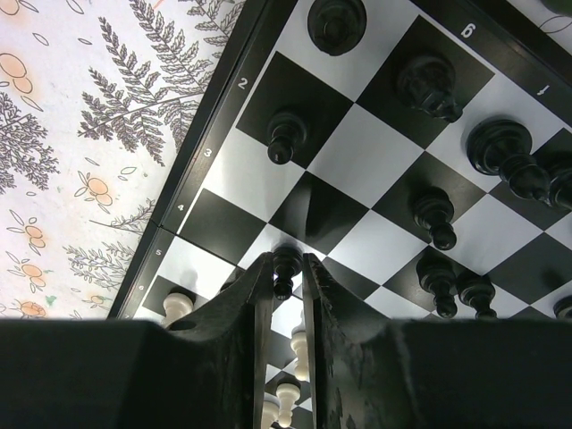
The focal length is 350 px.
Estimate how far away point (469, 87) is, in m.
0.11
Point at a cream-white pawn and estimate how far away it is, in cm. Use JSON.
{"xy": [287, 392], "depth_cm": 22.6}
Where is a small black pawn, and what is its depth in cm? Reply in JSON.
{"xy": [433, 210], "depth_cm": 13.2}
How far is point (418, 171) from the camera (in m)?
0.13
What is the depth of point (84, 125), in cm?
15.7
